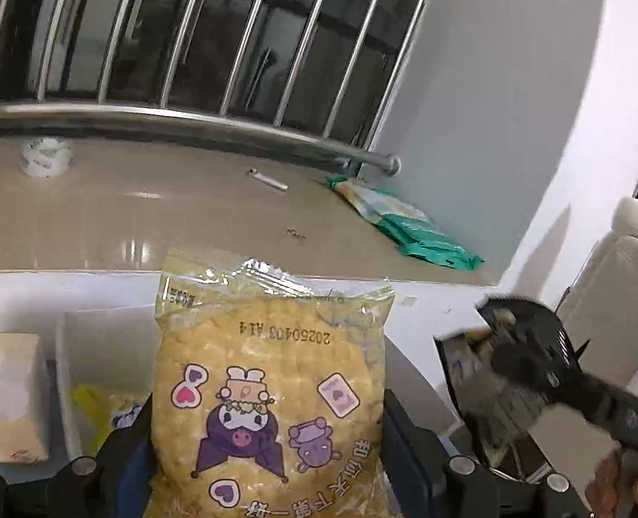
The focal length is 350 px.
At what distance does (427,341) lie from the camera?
64.6 cm

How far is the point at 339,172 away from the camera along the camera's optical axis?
41.04 inches

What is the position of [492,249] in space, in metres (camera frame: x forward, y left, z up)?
(0.694, -0.371, 0.029)

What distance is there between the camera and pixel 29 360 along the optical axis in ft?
0.649

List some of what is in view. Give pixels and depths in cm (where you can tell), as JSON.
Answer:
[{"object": "window sill", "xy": [109, 226]}, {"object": "yellow puffed-snack packet", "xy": [270, 364], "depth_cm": 8.9}, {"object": "chip bag", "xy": [482, 364], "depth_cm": 16.4}, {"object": "green packet", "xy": [413, 231], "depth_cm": 63.0}, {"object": "white box", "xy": [86, 353], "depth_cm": 23.8}]

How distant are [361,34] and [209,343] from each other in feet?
2.719

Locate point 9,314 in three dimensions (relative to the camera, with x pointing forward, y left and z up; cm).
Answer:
(23.3, 28.7, -4.2)

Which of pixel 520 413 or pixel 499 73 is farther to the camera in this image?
pixel 499 73

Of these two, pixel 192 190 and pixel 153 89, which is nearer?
pixel 192 190

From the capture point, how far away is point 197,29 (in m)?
0.594

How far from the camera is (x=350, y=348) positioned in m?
0.101

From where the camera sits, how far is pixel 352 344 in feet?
0.335

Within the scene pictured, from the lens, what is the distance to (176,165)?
0.612 meters

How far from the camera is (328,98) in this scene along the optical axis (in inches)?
31.74

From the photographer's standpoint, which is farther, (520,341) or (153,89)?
(153,89)

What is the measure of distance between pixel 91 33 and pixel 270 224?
0.546 meters

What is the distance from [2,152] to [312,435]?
0.729 metres

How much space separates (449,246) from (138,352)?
56.6 centimetres
